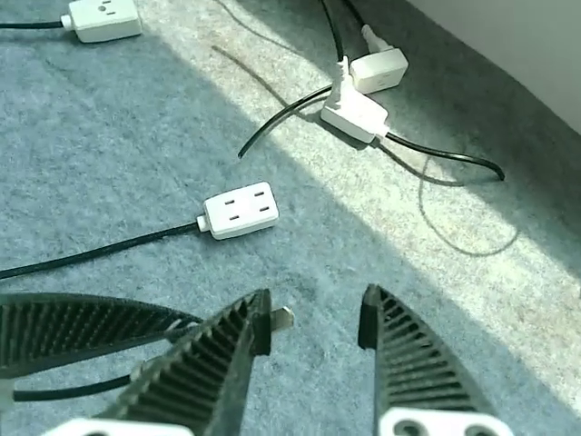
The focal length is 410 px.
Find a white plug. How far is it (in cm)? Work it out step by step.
Location: (242, 211)
Opposite edges: (197, 224), (274, 201)
Size in pixels = √((274 − 197)² + (224 − 201)²) = 80 px
Actual size ≈ 5.6 cm
Depth = focal length × actual size ÷ size in pixels = 410 × 5.6 ÷ 80 = 28.7 cm
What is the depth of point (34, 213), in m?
0.283
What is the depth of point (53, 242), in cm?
27.9
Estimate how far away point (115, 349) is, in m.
0.129
